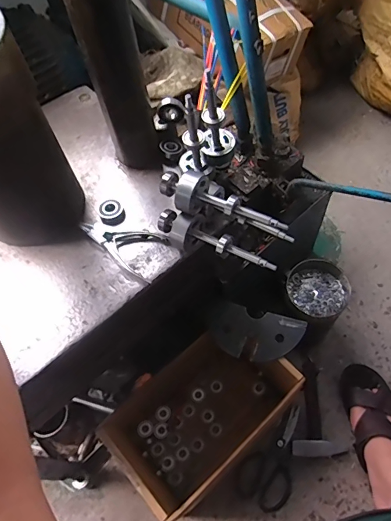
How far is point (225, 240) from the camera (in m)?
0.49
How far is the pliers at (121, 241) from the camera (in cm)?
53.1
